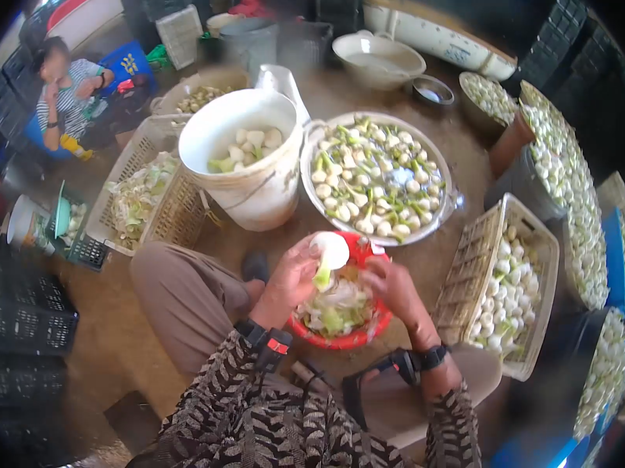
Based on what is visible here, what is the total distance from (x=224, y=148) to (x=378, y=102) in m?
0.85

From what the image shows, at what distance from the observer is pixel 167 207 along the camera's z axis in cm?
63.9

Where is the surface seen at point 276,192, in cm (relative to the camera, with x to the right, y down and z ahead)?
(-9.5, -11.2, 63.2)

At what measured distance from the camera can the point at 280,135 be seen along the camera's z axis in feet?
2.32

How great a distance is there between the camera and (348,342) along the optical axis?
1.682 feet

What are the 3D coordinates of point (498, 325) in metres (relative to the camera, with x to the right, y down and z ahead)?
(0.558, 0.266, 0.512)

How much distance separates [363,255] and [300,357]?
434mm

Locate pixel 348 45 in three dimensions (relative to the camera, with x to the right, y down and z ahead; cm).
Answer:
(22.2, -114.3, 110.3)

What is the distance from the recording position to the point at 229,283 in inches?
21.53

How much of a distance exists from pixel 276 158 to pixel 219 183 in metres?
0.14

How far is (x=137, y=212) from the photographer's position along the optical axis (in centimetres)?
60.5

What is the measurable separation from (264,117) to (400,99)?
87.7cm

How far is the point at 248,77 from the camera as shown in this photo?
3.028 feet

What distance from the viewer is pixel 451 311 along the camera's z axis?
24.66 inches

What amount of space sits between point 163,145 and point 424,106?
4.526 feet

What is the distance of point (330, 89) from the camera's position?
1083mm

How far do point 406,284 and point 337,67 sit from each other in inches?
44.37

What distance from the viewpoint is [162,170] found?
26.80 inches
